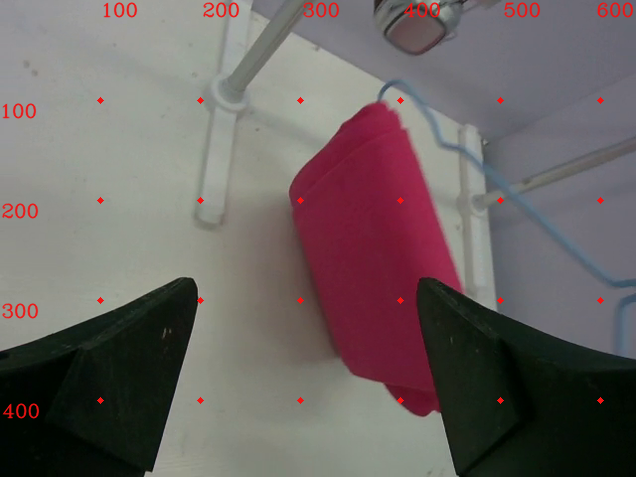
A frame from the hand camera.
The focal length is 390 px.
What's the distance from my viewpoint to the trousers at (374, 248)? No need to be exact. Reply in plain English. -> Its depth is about 14 inches.
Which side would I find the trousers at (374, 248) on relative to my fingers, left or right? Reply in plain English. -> Right, as far as I can tell.
